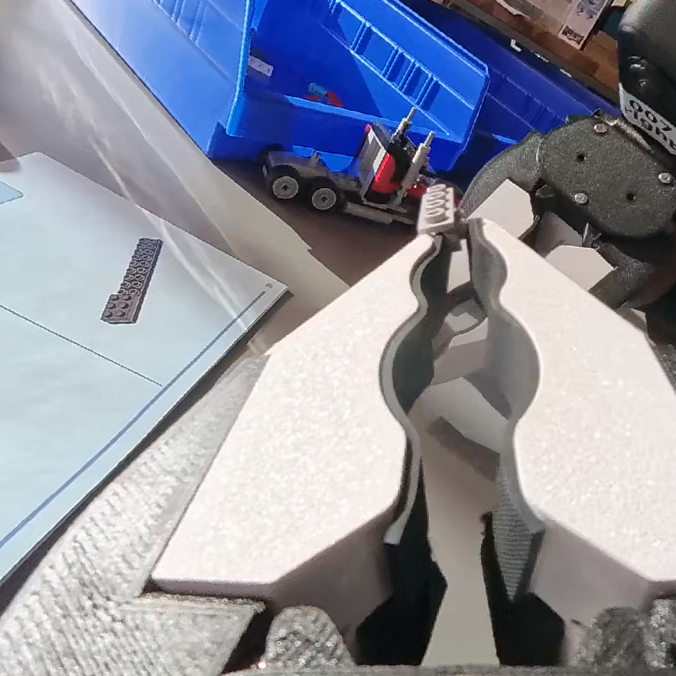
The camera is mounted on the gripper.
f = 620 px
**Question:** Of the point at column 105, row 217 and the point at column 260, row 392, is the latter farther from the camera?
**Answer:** nope

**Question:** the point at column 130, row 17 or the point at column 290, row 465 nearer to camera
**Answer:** point at column 290, row 465

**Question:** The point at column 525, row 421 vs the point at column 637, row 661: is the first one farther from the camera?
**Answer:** yep

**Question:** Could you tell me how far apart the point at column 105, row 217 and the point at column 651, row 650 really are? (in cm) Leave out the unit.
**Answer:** 28.0

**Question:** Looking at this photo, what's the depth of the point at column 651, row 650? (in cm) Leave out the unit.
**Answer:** 5.6

